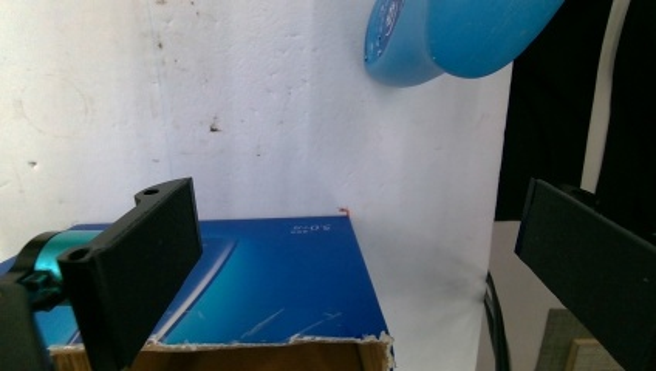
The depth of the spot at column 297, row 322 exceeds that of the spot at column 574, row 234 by 84 mm.
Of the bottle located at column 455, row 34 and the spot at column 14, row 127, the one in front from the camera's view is the bottle located at column 455, row 34.
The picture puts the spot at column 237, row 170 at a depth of 293 mm.
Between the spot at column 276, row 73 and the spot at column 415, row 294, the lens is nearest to the spot at column 276, row 73.
